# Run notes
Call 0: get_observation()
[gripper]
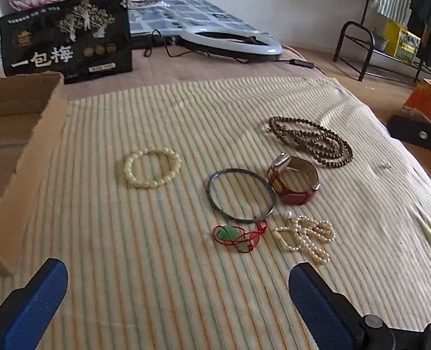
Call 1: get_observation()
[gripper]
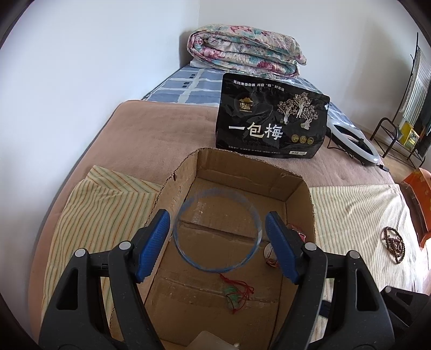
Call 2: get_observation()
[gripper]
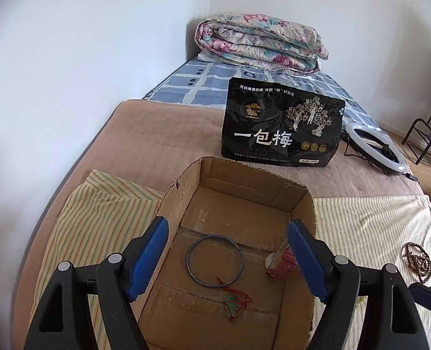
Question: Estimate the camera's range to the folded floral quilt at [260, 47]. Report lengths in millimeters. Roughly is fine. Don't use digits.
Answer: eight hundred forty-nine millimetres

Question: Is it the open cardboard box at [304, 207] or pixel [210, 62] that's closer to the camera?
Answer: the open cardboard box at [304, 207]

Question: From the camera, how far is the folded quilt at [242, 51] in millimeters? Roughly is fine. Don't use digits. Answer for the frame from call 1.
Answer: eight hundred millimetres

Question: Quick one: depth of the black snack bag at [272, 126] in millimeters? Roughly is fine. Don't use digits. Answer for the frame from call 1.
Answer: three hundred five millimetres

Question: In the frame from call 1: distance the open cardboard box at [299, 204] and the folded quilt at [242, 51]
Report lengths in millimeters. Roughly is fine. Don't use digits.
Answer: nine hundred sixty-two millimetres

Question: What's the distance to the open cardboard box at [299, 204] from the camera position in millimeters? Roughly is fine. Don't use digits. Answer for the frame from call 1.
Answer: two hundred nine millimetres

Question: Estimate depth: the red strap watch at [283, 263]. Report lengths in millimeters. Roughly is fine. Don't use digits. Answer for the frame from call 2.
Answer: one hundred seventy-nine millimetres

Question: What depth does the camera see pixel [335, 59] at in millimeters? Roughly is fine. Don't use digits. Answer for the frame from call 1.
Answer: one thousand eighteen millimetres

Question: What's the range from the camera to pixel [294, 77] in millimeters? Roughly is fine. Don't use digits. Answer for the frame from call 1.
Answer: eight hundred ninety-four millimetres

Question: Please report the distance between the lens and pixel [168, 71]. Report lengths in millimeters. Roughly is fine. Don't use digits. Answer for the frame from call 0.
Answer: four hundred sixty-nine millimetres

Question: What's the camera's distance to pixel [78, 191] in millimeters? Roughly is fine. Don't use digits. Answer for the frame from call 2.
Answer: two hundred sixty-six millimetres

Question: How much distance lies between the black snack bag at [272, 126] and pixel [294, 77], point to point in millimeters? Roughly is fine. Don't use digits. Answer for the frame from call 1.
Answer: eight hundred ninety-two millimetres

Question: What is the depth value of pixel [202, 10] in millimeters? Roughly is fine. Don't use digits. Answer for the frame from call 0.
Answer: one thousand seventy-two millimetres

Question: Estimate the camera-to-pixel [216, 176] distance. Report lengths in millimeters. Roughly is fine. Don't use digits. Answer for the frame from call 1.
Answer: two hundred fifty-four millimetres

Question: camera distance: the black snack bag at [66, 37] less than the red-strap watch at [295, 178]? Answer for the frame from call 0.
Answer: no

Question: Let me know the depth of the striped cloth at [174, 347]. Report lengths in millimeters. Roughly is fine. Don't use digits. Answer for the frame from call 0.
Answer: one hundred fifty-nine millimetres

